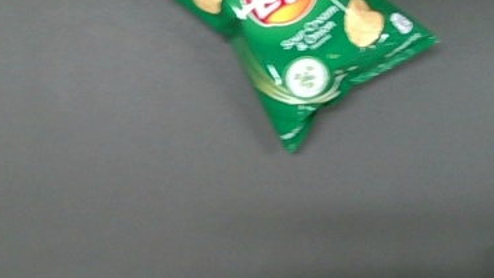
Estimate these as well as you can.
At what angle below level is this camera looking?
Approx. 85°
